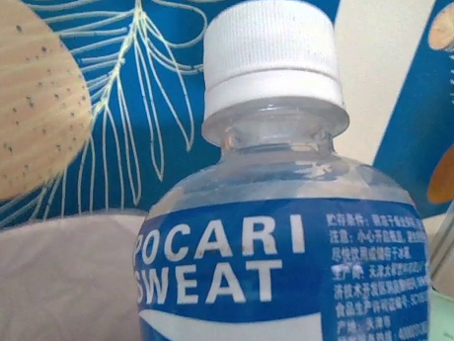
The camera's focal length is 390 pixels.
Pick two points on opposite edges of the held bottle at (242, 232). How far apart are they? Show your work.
Real size ≈ 5.5 cm
Endpoints: (139, 232), (424, 232)
Size in pixels = 424 - 139 = 285 px
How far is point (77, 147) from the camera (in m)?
0.31
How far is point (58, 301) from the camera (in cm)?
30.2
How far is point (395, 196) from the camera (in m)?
0.07
